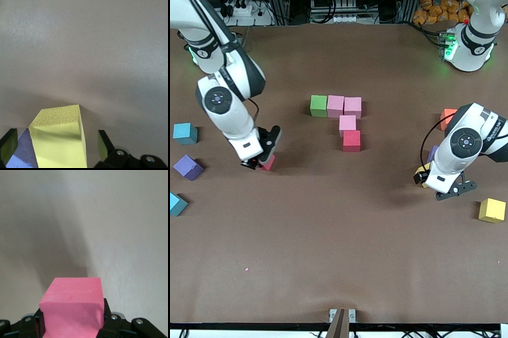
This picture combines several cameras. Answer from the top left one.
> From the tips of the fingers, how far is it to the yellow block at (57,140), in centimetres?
Approx. 1.0 centimetres.
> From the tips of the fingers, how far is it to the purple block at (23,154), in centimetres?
Approx. 5.4 centimetres.
